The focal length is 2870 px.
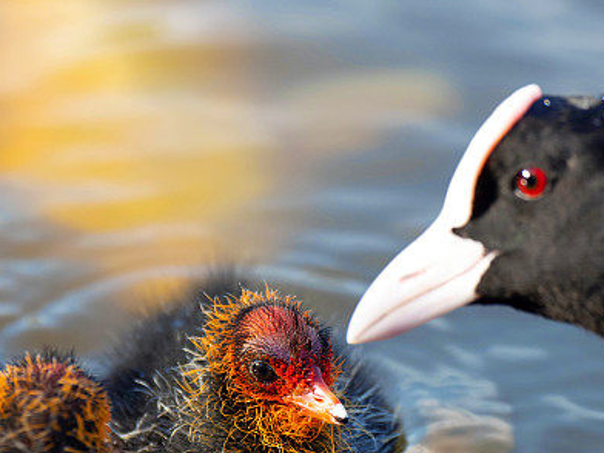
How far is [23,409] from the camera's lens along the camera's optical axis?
21.7ft

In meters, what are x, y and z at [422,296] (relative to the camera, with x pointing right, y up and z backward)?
(0.29, -0.17, -6.77)

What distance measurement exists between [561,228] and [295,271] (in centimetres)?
403

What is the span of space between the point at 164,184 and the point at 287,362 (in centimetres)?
382

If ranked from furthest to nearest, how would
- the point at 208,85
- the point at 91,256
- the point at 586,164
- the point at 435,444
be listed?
the point at 208,85, the point at 91,256, the point at 435,444, the point at 586,164

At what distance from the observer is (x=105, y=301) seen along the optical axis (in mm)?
10179

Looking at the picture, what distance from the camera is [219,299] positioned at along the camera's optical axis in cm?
880

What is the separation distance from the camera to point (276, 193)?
11.4m

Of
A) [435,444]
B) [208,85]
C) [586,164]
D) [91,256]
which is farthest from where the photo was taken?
[208,85]

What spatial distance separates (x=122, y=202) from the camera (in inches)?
445

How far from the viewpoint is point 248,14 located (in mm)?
13362

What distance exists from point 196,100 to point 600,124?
6238mm

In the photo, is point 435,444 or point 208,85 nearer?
point 435,444

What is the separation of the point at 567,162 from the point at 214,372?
187 centimetres

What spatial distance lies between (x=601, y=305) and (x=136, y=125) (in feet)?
19.1

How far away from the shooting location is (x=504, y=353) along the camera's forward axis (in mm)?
9897

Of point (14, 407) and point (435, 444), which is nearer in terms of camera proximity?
point (14, 407)

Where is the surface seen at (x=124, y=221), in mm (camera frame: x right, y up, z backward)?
(-687, 21, -11124)

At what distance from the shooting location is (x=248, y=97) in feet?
41.2

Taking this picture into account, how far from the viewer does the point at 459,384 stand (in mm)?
9572

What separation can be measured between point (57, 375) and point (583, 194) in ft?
4.34

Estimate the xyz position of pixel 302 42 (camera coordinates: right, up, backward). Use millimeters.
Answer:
(4, 833, -13030)
